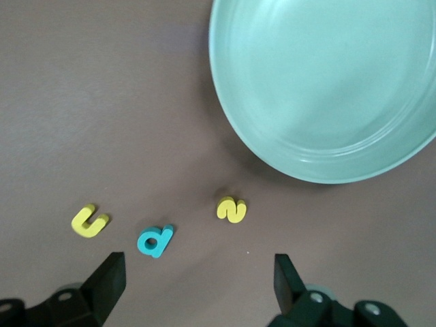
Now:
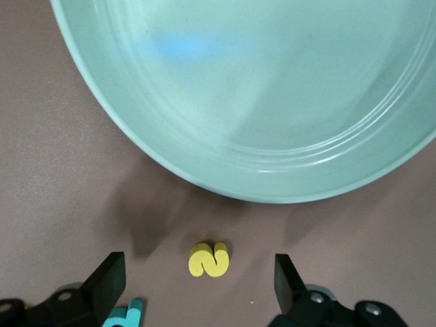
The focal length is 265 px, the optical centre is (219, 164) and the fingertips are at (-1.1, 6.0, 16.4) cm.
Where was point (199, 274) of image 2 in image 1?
[222, 217]
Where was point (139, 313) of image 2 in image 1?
[171, 234]
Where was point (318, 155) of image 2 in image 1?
[325, 157]
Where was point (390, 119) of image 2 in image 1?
[375, 148]
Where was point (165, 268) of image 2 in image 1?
[199, 207]
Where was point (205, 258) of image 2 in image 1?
[230, 206]
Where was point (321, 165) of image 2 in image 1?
[325, 163]
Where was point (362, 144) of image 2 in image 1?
[354, 158]
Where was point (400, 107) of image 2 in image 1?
[383, 142]
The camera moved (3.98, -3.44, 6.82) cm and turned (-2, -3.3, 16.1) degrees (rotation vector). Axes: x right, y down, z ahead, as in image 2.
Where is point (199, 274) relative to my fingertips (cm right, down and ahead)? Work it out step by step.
Match in image 1: (222, 217)
Lens distortion: small
Corrected for the turn = (222, 217) rotated by (2, 3.3, -16.1) degrees = (250, 203)
Parallax in y = 203 - 274 = -71 px
Pixels from centre = 203 - 164 = 39 px
Depth = (focal length × move down - pixels from centre × move ahead) / parallax = (265 × (-3.44) - 39 × 6.82) / (-71) = (-911.6 - 265.98) / (-71) = -1177.58 / (-71) = 16.6 cm
Right of the camera = (x - centre x) × depth / focal length = (199 - 219) × 16.6 / 265 = -1.3 cm
Down from the camera = (y - centre y) × depth / focal length = (274 - 164) × 16.6 / 265 = 6.9 cm
From the fingertips = (right, down, depth) - fingertips = (-1.3, 6.9, 16.6) - (-1.1, 6.0, 16.4) = (-0.2, 0.9, 0.2) cm
Would the fingertips close on that exact spot? yes
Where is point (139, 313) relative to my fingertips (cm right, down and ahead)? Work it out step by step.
Match in image 1: (171, 234)
Lens distortion: small
Corrected for the turn = (171, 234) rotated by (2, 3.3, -16.1) degrees = (206, 232)
Parallax in y = 232 - 313 = -81 px
Pixels from centre = 232 - 164 = 68 px
Depth = (focal length × move down - pixels from centre × move ahead) / parallax = (265 × (-3.44) - 68 × 6.82) / (-81) = (-911.6 - 463.76) / (-81) = -1375.36 / (-81) = 17.0 cm
Right of the camera ≈ -5.2 cm
Down from the camera ≈ 9.7 cm
From the fingertips = (right, down, depth) - fingertips = (-5.2, 9.7, 17.0) - (-1.1, 6.0, 16.4) = (-4.1, 3.7, 0.6) cm
Would the fingertips close on that exact spot? no
